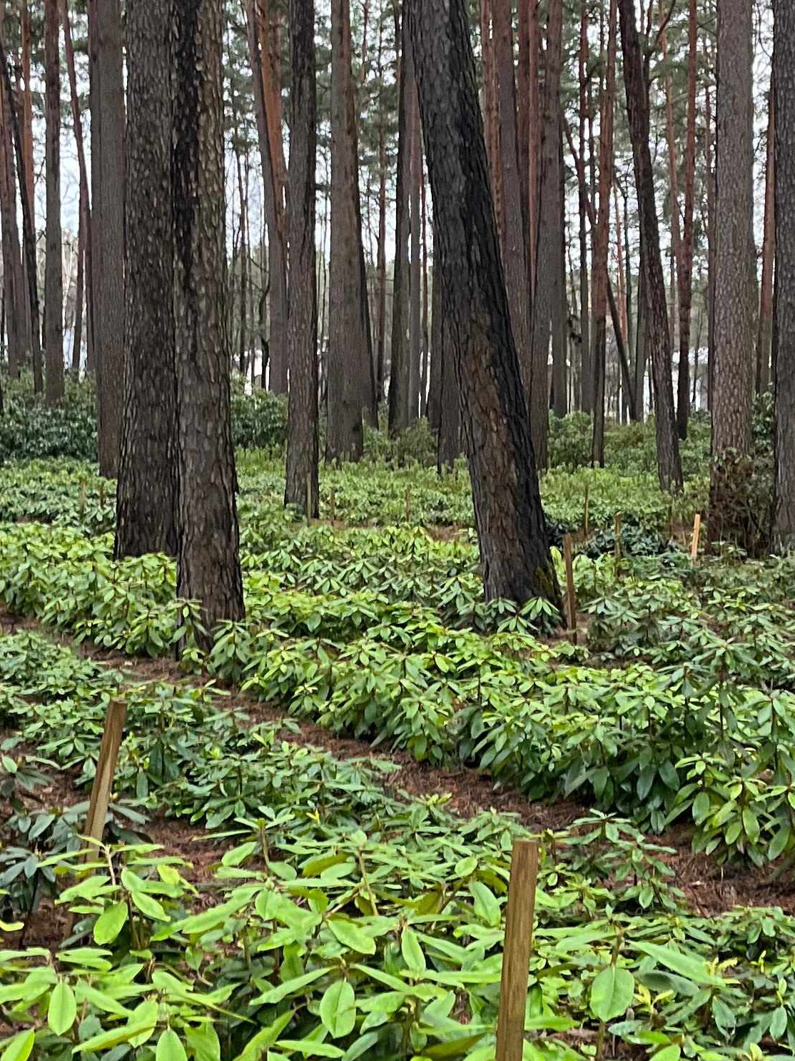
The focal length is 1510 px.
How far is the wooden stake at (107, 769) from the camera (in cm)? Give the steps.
Endpoints: (119, 697), (91, 843)
True size ~ 37.3 cm
Size in the image = sqrt((119 - 91)**2 + (843 - 697)**2) = 149 px
Depth = focal length * true size / size in the image = 1510 * 37.3 / 149 = 378.0 cm
